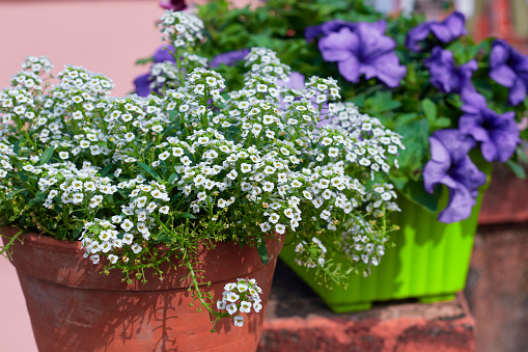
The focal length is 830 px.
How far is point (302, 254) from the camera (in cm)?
51.0
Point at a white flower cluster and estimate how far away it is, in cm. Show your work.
Position in the image: (241, 299)
Edges: (227, 312), (255, 280)
Apparent span = √((255 - 227)² + (312 - 280)²) = 43 px
Real span ≈ 2.3 cm
Distance = focal length · real span / apparent span = 830 · 2.3 / 43 = 44.4 cm
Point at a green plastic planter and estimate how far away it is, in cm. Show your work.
Position in the image: (407, 262)
Edges: (320, 295), (475, 231)
Apparent span = √((475 - 320)² + (295 - 231)²) = 168 px
Real span ≈ 13.0 cm
Distance = focal length · real span / apparent span = 830 · 13.0 / 168 = 64.2 cm
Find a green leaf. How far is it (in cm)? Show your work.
Position in the image: (421, 195)
Edges: (406, 186), (437, 205)
Apparent span = √((437 - 406)² + (205 - 186)²) = 36 px
Real span ≈ 2.6 cm
Distance = focal length · real span / apparent span = 830 · 2.6 / 36 = 59.9 cm
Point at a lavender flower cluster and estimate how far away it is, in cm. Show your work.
Position in the image: (446, 79)
Edges: (330, 21), (506, 160)
Apparent span = √((506 - 330)² + (160 - 21)²) = 224 px
Real span ≈ 16.7 cm
Distance = focal length · real span / apparent span = 830 · 16.7 / 224 = 61.9 cm
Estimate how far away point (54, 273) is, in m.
0.48
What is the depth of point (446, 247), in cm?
65.1
